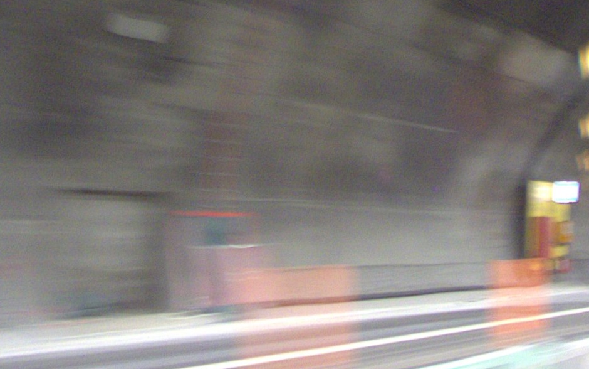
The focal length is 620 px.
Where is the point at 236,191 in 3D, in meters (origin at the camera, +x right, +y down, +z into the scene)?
(-1.13, 0.14, 12.10)

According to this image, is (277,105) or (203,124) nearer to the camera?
(203,124)

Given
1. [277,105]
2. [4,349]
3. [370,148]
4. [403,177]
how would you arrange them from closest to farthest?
[4,349]
[277,105]
[370,148]
[403,177]

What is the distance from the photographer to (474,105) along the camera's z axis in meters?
15.7

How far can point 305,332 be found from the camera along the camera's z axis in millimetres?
9512

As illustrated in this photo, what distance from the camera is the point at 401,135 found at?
48.3 ft

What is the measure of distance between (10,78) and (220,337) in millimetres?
4737

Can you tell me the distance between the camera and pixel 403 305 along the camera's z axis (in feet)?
42.2

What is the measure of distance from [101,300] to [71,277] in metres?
0.63

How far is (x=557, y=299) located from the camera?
14.9 metres

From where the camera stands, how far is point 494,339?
8.89 m

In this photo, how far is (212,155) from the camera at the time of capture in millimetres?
11689

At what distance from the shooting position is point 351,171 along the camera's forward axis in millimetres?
14087

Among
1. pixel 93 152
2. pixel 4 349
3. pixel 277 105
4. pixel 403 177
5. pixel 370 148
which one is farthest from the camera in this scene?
pixel 403 177

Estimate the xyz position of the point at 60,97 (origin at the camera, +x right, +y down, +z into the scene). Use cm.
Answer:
(-359, -126, 965)

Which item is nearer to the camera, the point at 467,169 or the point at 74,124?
the point at 74,124

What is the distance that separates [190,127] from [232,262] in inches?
101

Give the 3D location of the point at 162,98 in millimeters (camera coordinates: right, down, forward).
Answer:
(-2244, -1401, 10724)

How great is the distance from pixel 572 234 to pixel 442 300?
971cm

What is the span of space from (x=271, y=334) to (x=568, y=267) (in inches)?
523

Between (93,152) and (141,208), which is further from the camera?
(141,208)

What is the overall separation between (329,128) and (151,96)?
414 cm

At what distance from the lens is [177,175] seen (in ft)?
36.9
